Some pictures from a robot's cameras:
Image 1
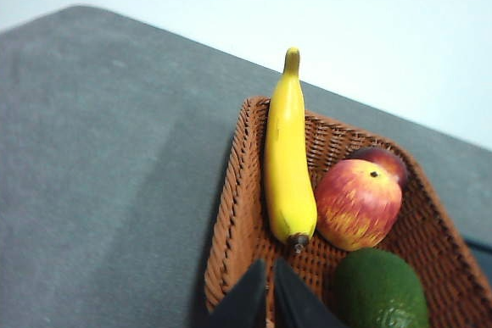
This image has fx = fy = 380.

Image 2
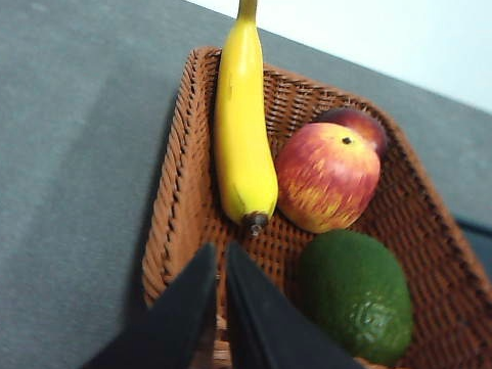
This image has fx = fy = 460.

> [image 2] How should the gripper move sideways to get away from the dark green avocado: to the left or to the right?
Left
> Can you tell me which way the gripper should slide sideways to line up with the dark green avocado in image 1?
Right
